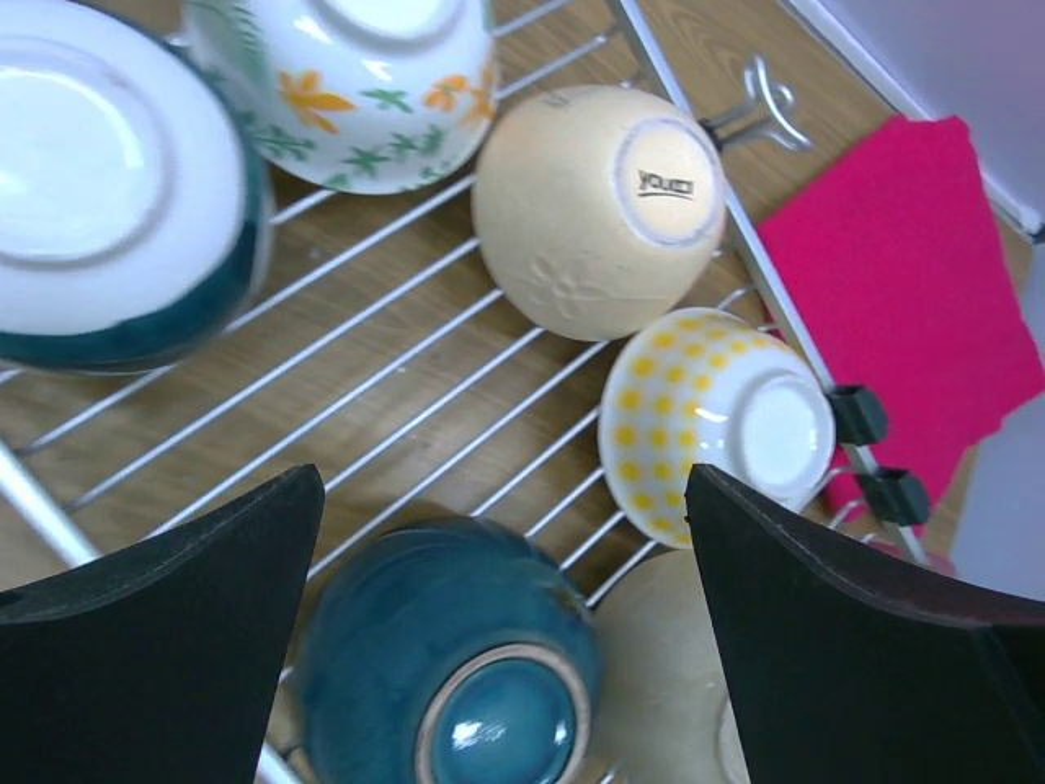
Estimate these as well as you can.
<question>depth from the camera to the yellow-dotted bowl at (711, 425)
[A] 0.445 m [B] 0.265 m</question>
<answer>[B]</answer>
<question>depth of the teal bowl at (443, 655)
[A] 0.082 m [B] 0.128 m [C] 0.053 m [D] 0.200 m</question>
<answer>[D]</answer>
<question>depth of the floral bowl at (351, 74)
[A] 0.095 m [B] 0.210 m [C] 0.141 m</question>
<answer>[B]</answer>
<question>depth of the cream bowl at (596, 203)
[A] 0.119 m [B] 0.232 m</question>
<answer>[B]</answer>
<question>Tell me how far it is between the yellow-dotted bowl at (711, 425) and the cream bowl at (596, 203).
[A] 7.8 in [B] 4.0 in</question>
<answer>[B]</answer>
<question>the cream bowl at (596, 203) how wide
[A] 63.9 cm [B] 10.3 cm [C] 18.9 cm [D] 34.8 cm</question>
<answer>[B]</answer>
